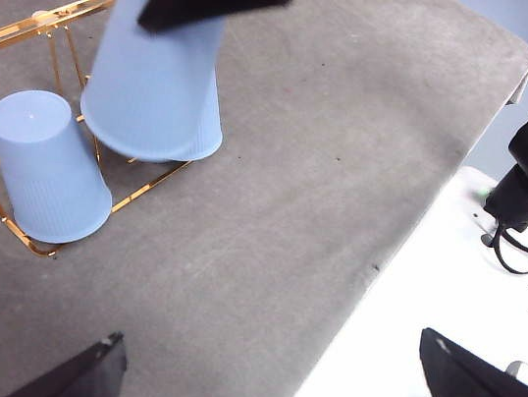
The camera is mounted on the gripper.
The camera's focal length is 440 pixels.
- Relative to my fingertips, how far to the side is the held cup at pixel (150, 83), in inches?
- 3.8 inches to the left, more or less.
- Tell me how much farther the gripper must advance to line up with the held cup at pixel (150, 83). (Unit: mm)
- 258 millimetres.
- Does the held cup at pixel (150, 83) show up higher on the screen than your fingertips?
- Yes.
